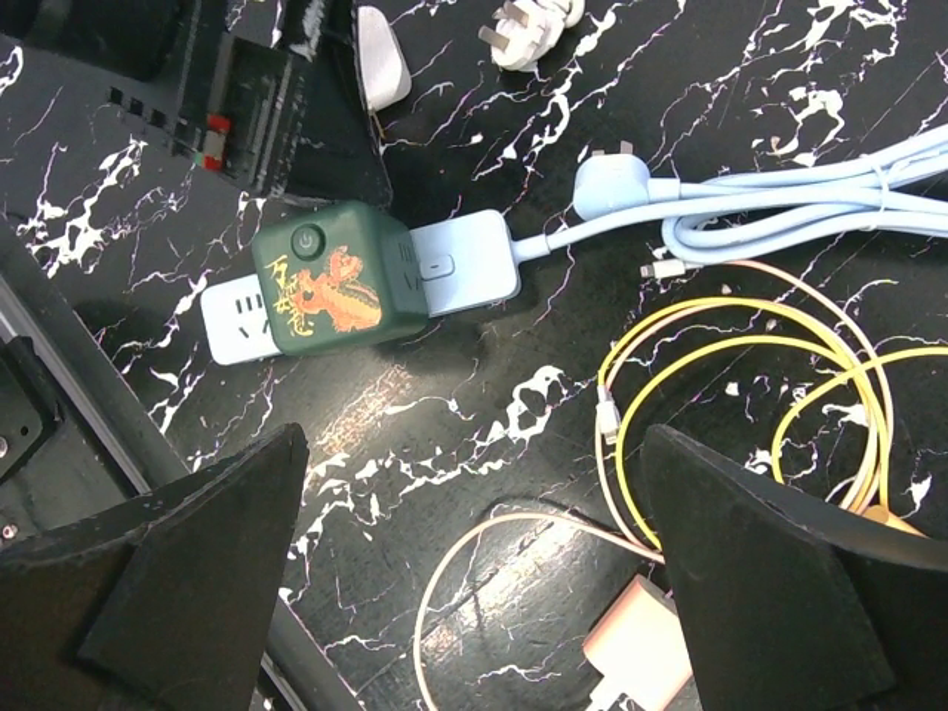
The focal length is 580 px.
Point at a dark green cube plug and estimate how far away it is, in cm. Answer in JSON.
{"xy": [336, 267], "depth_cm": 23.8}
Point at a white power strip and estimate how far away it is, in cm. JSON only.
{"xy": [465, 252], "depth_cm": 28.7}
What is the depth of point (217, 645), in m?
0.10
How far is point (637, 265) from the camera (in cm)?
29.6
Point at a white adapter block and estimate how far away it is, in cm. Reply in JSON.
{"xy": [387, 77], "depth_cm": 31.8}
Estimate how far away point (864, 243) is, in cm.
27.2
